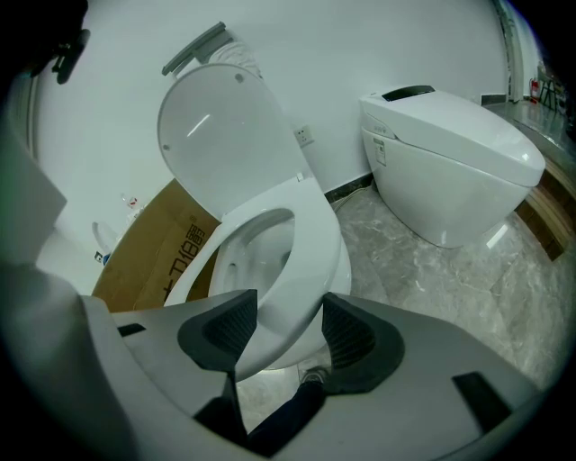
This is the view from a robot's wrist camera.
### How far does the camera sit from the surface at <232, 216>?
roughly 41.6 cm

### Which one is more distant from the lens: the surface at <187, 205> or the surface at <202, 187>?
the surface at <187, 205>

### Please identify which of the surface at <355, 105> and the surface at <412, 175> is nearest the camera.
the surface at <412, 175>

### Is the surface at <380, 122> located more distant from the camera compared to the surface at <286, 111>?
no

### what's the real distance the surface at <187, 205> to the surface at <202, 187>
roughly 26.5 cm

